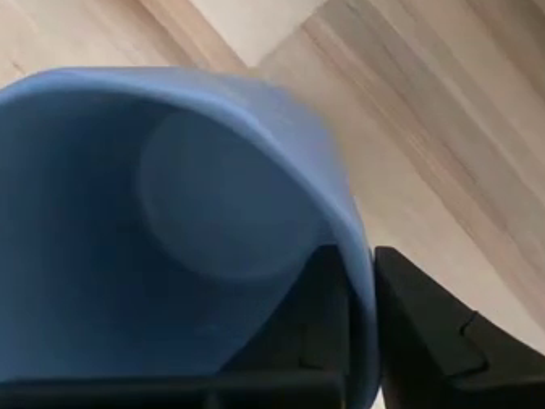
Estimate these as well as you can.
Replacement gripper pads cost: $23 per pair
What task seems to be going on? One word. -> Grasping
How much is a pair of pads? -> $23 per pair
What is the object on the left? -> It is a blue cup, seen from its open end.
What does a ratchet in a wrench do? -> It lets the handle swing back freely while turning the fastener in only one direction.
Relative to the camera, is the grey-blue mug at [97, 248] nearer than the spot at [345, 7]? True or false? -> true
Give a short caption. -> Blue cup held in a black gripper
